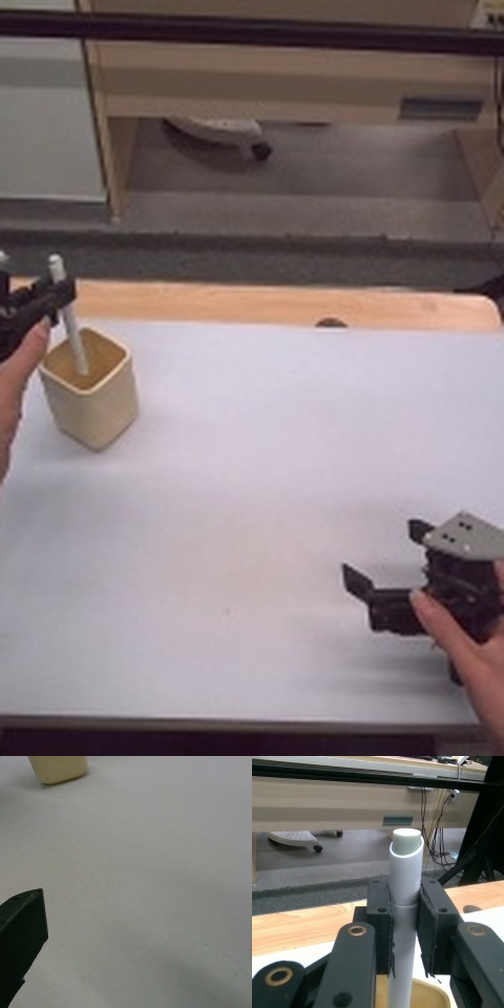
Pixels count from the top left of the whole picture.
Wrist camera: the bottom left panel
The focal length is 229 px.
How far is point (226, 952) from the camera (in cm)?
14.1
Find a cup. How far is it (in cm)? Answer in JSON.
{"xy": [59, 768], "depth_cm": 33.7}
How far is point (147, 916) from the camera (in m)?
0.168
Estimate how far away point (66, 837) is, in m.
0.252
